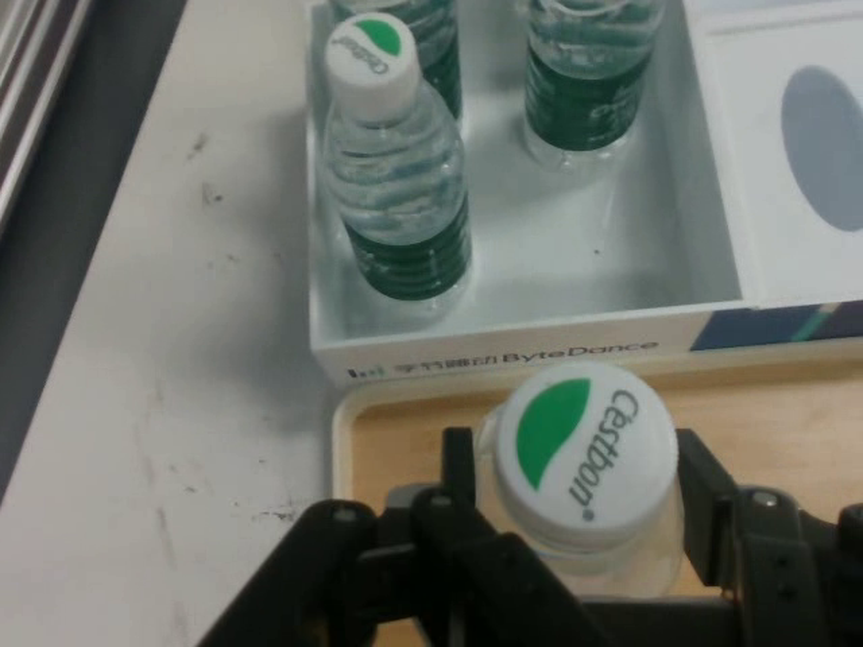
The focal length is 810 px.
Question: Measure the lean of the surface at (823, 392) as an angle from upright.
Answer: 88°

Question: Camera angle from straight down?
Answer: 22°

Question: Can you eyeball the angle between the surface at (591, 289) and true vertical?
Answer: 88°

